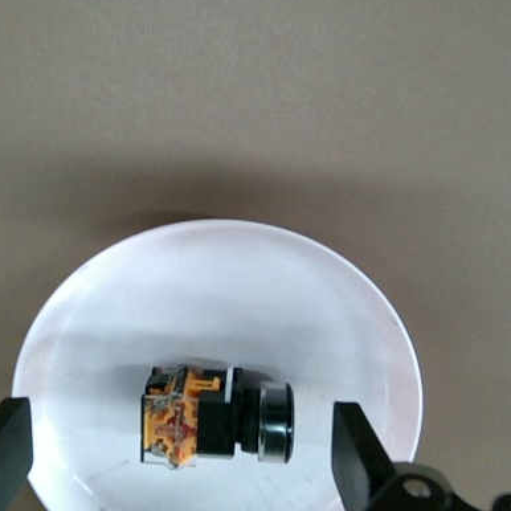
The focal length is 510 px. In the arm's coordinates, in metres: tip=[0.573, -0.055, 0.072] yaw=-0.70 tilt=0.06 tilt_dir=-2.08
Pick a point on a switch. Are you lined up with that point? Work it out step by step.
Switch: at (211, 416)
Going straight down, the gripper lands at: (193, 326)
Error right in the picture ≈ 0.007 m
Error up in the picture ≈ -0.029 m
Picture right, in the arm's axes = (cos(yaw), sin(yaw)) = (cos(-0.70), sin(-0.70)) = (0.765, -0.644)
Picture up, in the arm's axes = (-sin(yaw), cos(yaw)) = (0.644, 0.765)
Move = error right × picture right + error up × picture up = 0.007 × (0.765, -0.644) + (-0.029) × (0.644, 0.765) = (-0.013, -0.027) m
New position = tip + move = (0.573, -0.055) + (-0.013, -0.027) = (0.560, -0.082) m
Length of the move = √((-0.013)² + (-0.027)²) = 0.030 m
Lined up (within 0.02 m)? 0.030 ≥ 0.02, so no
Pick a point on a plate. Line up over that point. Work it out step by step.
Plate: at (217, 285)
Going straight down, the gripper lands at: (193, 326)
Error right in the picture ≈ 0.011 m
Error up in the picture ≈ 0.021 m
Picture right, in the arm's axes = (cos(yaw), sin(yaw)) = (cos(-0.70), sin(-0.70)) = (0.765, -0.644)
Picture up, in the arm's axes = (-sin(yaw), cos(yaw)) = (0.644, 0.765)
Move = error right × picture right + error up × picture up = 0.011 × (0.765, -0.644) + 0.021 × (0.644, 0.765) = (0.022, 0.009) m
New position = tip + move = (0.573, -0.055) + (0.022, 0.009) = (0.595, -0.046) m
Length of the move = √(0.022² + 0.009²) = 0.024 m
Lined up to begin with (within 0.02 m)? 0.024 ≥ 0.02, so no
